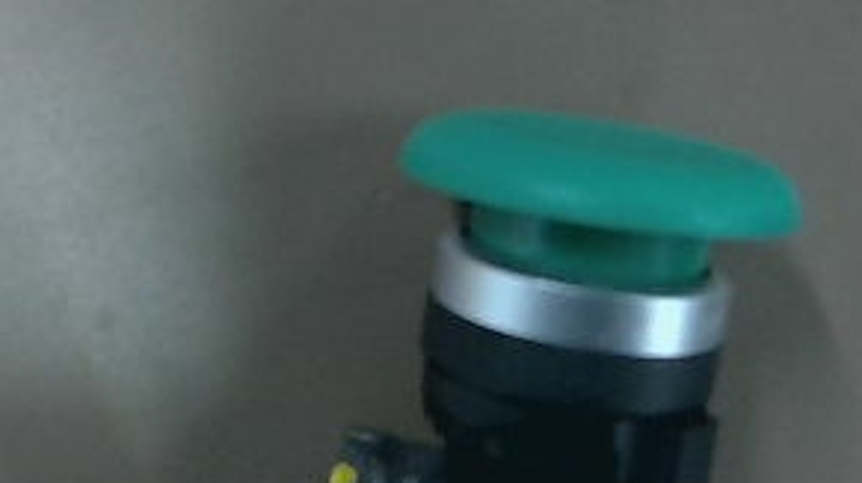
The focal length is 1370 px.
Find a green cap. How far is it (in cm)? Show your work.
Pixel: (585, 202)
Endpoints: (406, 170), (783, 233)
Apparent size = √((783 - 406)² + (233 - 170)²) = 382 px
Physical size ≈ 3.6 cm
Depth = focal length × physical size / apparent size = 1370 × 3.6 / 382 = 12.9 cm
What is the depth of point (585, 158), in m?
0.125
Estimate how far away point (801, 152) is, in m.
0.158
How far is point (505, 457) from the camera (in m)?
0.131
